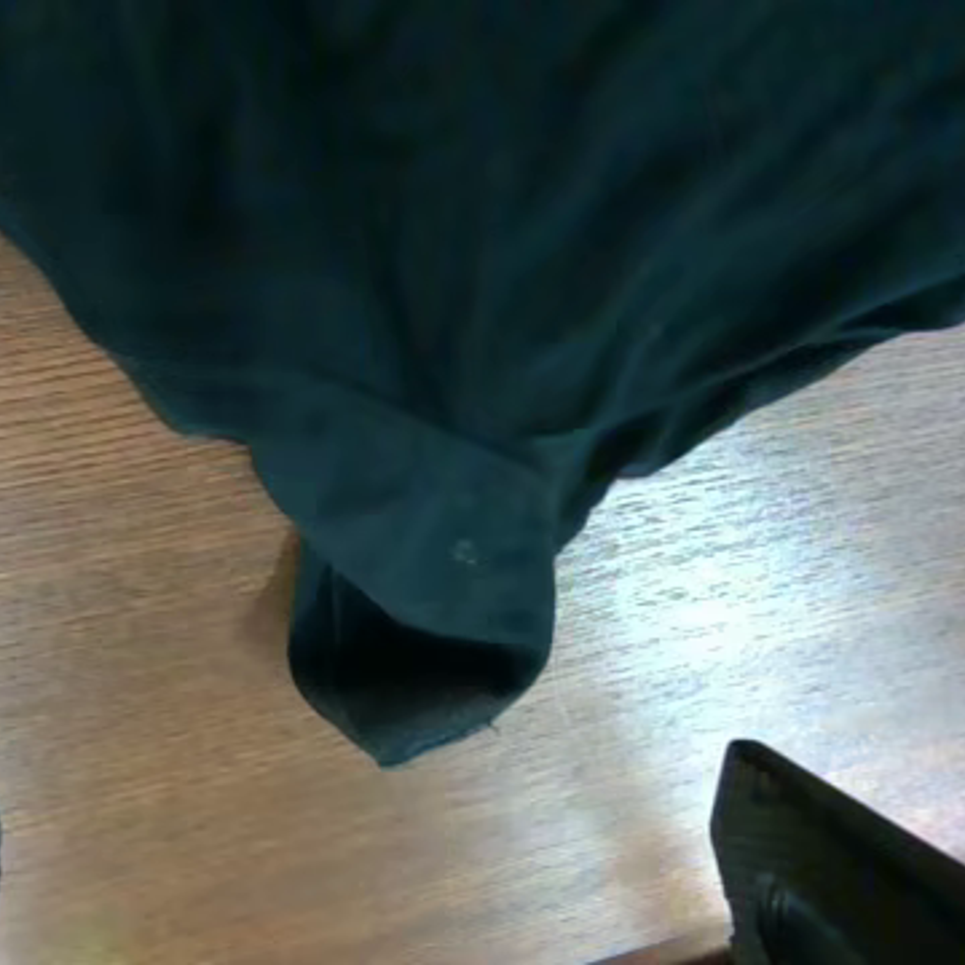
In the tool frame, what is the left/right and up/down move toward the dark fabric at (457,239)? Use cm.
right 1.8 cm and up 4.2 cm

